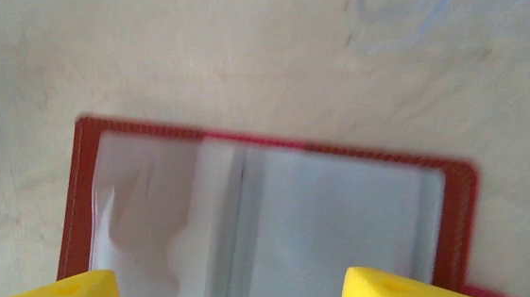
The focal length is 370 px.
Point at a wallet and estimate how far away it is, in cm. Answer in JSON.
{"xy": [230, 234], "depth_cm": 15.2}
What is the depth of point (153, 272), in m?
0.160
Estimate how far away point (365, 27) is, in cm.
14.1
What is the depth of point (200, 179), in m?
0.164
